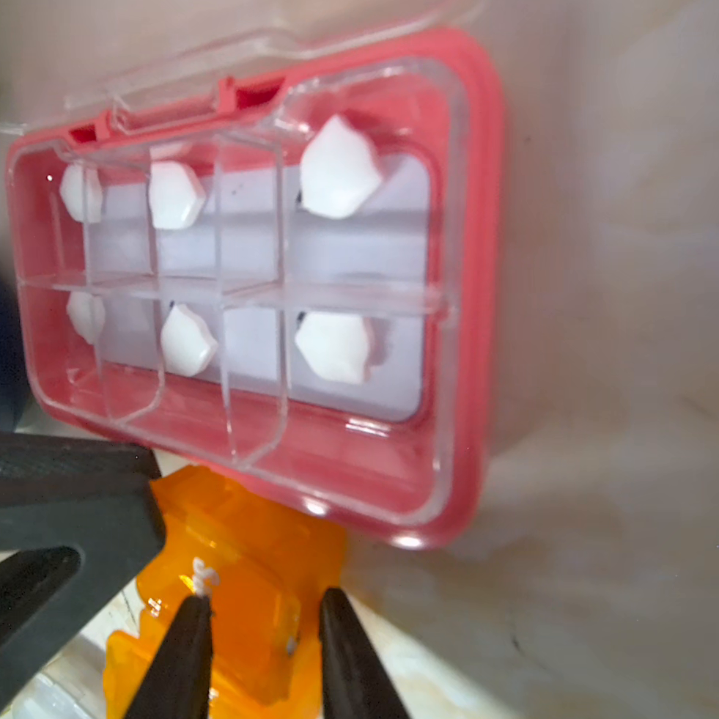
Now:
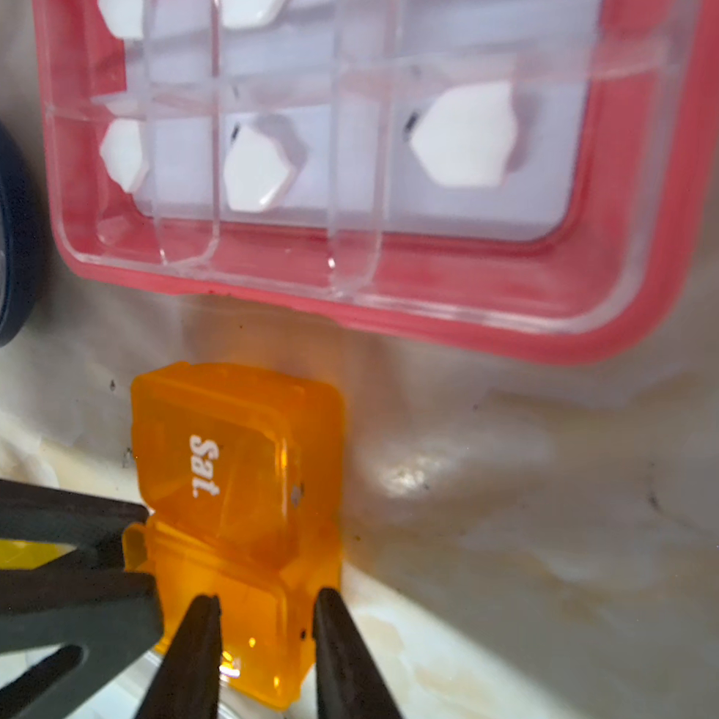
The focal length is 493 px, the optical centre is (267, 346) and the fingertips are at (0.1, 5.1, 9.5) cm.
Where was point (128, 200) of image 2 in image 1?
[90, 350]
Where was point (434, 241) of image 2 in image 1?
[327, 412]
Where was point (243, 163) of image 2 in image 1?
[175, 336]
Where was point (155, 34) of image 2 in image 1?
[106, 217]
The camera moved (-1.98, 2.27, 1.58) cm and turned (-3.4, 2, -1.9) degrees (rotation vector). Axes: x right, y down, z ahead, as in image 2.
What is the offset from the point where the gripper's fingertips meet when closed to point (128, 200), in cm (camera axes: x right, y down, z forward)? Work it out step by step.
Same point in image 1: (90, 350)
Lens distortion: small, but non-square pixels can throw off triangulation
Depth ~ 11.8 cm
Right of the camera ~ -3.3 cm
Down from the camera ~ -3.3 cm
From the fingertips = (right, down, depth) - fingertips = (-3.3, -3.3, 11.8) - (0.1, 5.1, 9.5) = (-3.4, -8.4, 2.3) cm
Would the fingertips close on that exact spot? no
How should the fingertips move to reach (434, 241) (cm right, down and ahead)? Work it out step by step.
Same point in image 1: (327, 412)
Lens distortion: small, but non-square pixels can throw off triangulation
Depth ~ 8.0 cm
Right of the camera = (x - centre x) * depth / focal length = (434 - 267) * 8.0 / 493 = 2.7 cm
Down from the camera = (y - centre y) * depth / focal length = (241 - 346) * 8.0 / 493 = -1.7 cm
From the fingertips = (right, down, depth) - fingertips = (2.7, -1.7, 8.0) - (0.1, 5.1, 9.5) = (2.6, -6.8, -1.5) cm
Would the fingertips close on that exact spot? no
